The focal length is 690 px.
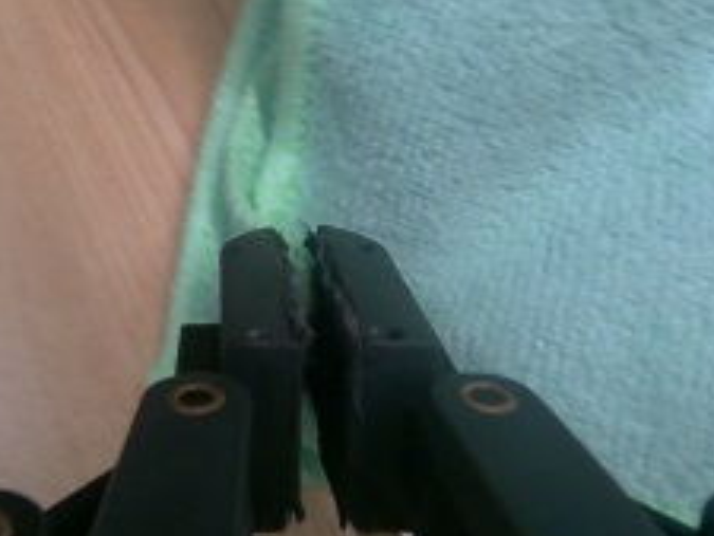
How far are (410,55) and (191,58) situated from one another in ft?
0.147

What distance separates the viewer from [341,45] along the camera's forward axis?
0.133m

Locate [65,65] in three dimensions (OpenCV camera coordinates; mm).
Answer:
(-61, -43, 135)

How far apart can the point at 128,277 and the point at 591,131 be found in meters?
0.085

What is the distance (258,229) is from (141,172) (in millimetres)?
42

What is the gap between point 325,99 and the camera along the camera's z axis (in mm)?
128

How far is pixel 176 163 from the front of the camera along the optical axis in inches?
5.13

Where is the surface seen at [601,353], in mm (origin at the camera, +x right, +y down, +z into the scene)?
(34, 12, 105)

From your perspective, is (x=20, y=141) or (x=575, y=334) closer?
(x=575, y=334)

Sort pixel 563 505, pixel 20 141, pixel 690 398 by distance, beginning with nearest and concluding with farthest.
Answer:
pixel 563 505 → pixel 690 398 → pixel 20 141

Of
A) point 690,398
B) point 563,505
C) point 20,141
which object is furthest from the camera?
point 20,141

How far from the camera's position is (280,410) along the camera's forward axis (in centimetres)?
7.6

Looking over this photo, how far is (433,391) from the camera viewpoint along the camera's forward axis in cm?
7.4

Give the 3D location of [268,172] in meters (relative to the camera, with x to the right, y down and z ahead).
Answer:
(-0.016, -0.017, 0.118)

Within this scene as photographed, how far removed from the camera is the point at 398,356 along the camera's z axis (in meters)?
0.076

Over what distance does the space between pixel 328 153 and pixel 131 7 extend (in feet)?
0.196

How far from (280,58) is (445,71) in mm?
31

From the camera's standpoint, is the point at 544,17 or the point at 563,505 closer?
the point at 563,505

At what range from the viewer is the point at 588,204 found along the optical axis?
11.7 centimetres

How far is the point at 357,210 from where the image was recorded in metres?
0.118

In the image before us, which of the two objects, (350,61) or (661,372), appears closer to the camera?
(661,372)

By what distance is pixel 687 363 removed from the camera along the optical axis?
4.15 inches
